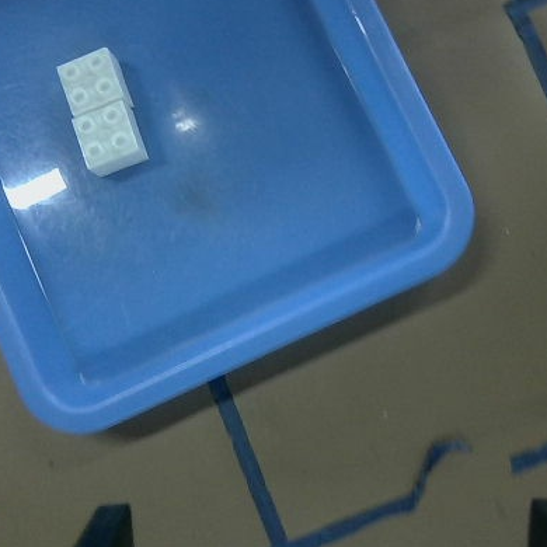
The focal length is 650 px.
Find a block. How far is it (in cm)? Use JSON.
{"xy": [94, 82], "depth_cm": 37.6}
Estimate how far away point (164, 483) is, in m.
0.374
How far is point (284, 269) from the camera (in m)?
0.377
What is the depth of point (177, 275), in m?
0.384
